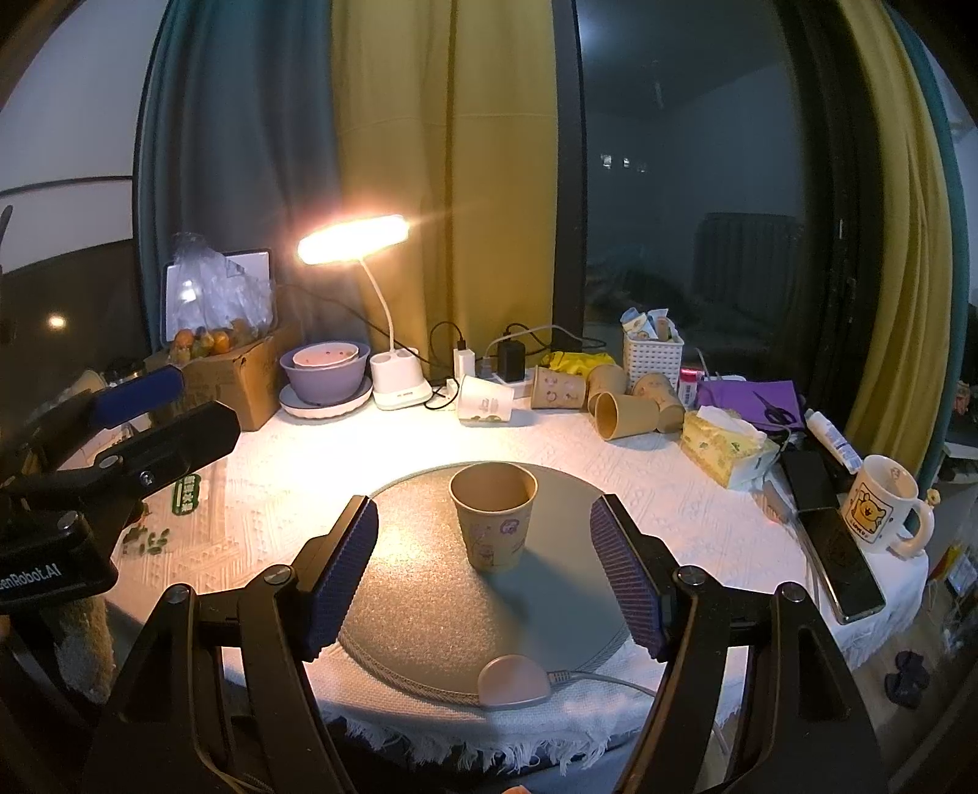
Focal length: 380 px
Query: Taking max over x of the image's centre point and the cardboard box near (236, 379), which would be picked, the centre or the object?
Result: the centre
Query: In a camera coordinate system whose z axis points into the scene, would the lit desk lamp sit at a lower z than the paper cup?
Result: no
